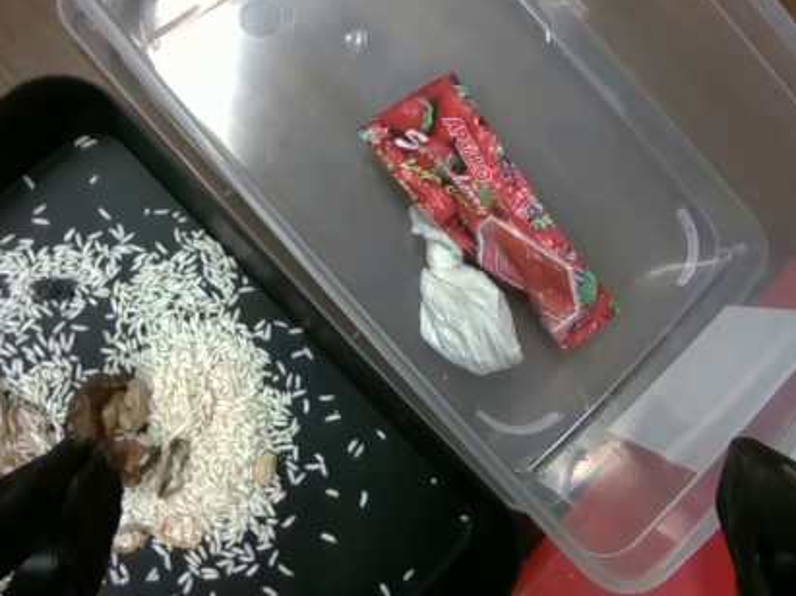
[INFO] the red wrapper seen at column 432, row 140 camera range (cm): 28.0
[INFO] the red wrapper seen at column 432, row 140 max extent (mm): 134
